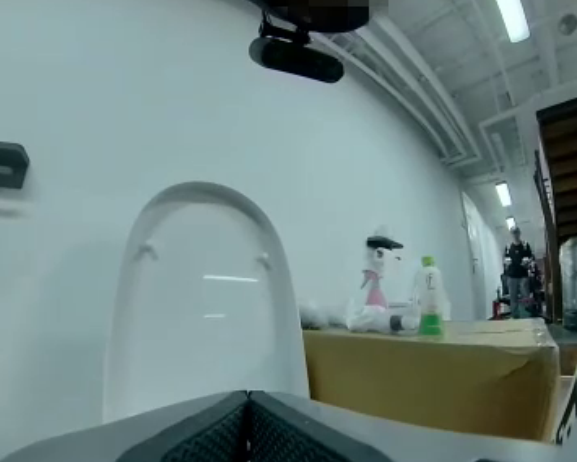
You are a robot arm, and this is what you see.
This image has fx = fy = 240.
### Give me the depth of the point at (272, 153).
About 118.0 cm

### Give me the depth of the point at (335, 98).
About 175.0 cm

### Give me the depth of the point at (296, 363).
About 48.5 cm

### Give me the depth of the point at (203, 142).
About 95.3 cm

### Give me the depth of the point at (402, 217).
About 194.8 cm

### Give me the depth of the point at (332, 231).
About 132.0 cm

